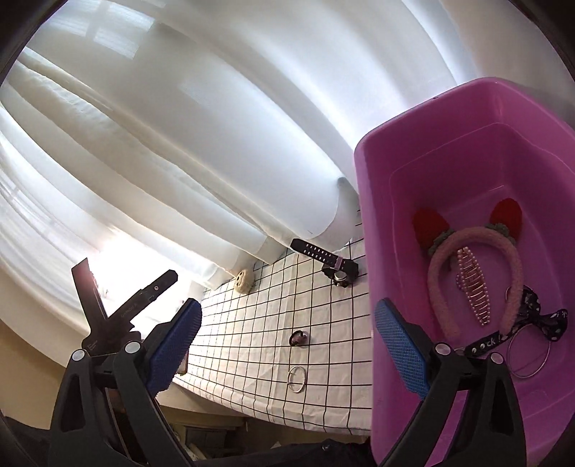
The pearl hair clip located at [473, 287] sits 19.7 centimeters from the camera.
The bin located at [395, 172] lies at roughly 27.3 centimeters from the camera.
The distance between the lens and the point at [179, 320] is 8.6 centimeters.
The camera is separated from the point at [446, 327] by 22.6 centimeters.
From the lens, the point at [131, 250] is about 62.1 centimeters away.
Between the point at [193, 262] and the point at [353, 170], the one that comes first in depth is the point at [353, 170].
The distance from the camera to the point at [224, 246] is 60.3 centimeters.
